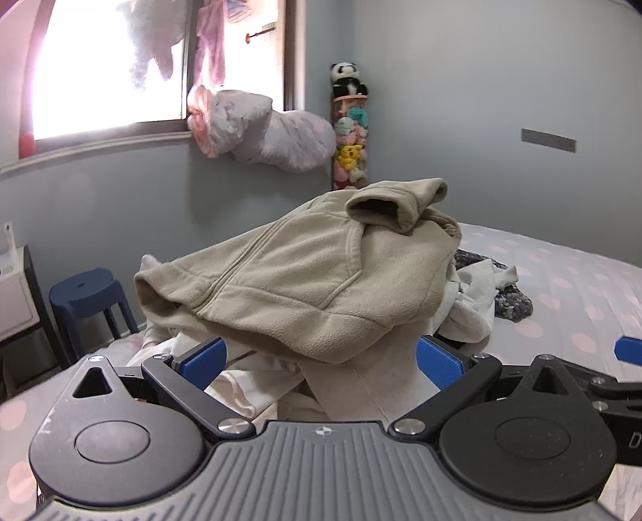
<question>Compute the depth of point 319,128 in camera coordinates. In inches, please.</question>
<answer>69.7</answer>
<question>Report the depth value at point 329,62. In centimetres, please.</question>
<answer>186.0</answer>
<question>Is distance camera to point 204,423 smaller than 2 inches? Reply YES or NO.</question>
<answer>NO.</answer>
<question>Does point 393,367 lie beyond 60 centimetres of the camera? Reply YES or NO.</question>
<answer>NO.</answer>
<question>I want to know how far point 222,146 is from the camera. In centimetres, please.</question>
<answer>110.6</answer>
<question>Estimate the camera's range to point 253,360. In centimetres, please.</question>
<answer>35.1</answer>
